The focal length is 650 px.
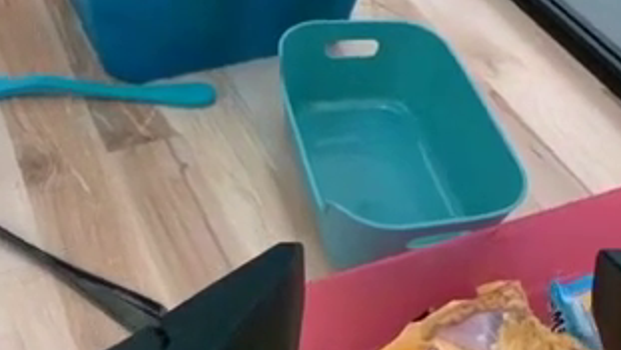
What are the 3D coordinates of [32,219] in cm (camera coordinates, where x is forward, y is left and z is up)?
(34.1, 13.6, -2.2)

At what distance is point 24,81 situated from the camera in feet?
1.301

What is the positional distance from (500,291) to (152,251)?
0.562ft

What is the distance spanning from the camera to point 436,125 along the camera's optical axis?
394 mm

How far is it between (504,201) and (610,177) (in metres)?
0.138

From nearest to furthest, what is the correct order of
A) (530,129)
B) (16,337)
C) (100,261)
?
(16,337)
(100,261)
(530,129)

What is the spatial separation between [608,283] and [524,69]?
1.375ft

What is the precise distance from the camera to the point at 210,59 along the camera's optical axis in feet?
1.405

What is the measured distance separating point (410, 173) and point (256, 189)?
0.303 feet

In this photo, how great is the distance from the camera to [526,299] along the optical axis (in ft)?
1.005

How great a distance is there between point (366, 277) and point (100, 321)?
0.415 ft

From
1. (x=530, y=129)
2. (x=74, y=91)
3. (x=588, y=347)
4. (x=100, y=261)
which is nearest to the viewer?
(x=588, y=347)

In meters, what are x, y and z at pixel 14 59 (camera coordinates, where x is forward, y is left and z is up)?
(0.419, 0.178, 0.071)

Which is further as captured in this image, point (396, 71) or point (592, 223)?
point (396, 71)

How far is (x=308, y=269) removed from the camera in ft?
1.111

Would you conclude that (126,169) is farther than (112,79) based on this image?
No

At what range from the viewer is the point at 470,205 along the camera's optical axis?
0.360m

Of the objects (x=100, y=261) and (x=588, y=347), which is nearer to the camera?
(x=588, y=347)

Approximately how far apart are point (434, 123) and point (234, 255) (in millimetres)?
147

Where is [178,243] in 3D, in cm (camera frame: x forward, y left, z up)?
(34.1, 6.5, -3.4)

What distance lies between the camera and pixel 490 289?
0.297 meters

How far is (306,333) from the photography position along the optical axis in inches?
10.68

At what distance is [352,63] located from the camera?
1.331 feet
